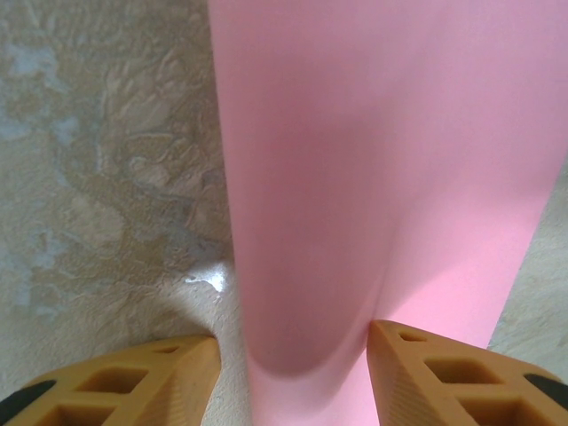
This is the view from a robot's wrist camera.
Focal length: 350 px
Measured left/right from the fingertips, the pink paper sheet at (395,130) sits 0.020 m right.
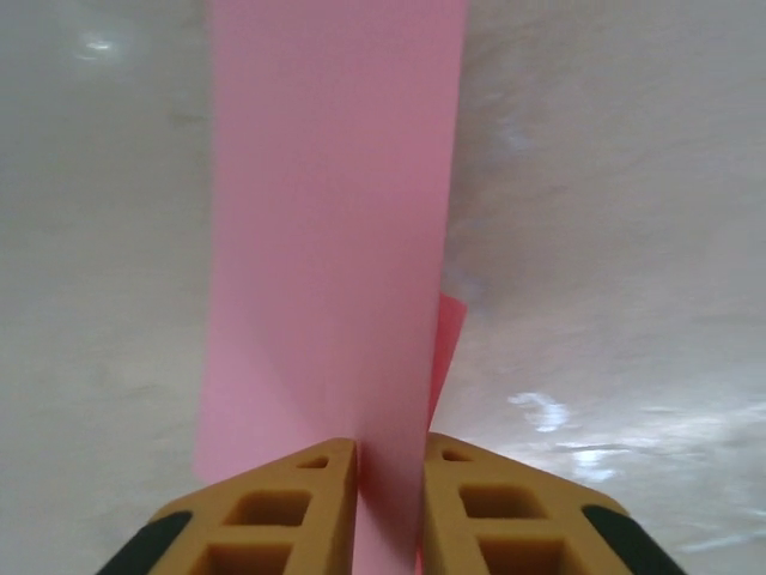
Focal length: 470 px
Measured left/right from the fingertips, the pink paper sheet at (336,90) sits 0.013 m left.
